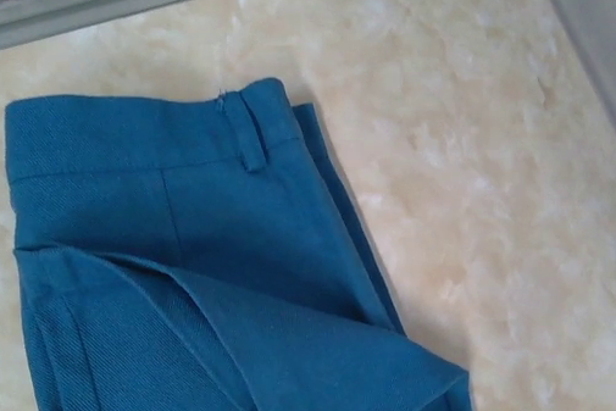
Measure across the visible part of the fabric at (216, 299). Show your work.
True size ≈ 20.7 cm
Opposite edges: (25, 334), (379, 270)
Size in pixels = √((379 - 25)² + (334 - 270)²) = 360 px
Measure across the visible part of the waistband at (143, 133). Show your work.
True size ≈ 16.5 cm
Opposite edges: (6, 144), (295, 121)
Size in pixels = √((295 - 6)² + (144 - 121)²) = 290 px
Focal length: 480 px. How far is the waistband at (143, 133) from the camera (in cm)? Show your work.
Depth = focal length × true size / size in pixels = 480 × 16.5 / 290 = 27.3 cm
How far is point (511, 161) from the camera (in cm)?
35.4
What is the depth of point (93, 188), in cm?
26.7
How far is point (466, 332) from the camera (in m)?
0.327
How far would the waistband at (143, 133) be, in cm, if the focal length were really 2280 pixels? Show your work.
Depth = focal length × true size / size in pixels = 2280 × 16.5 / 290 = 129.7 cm
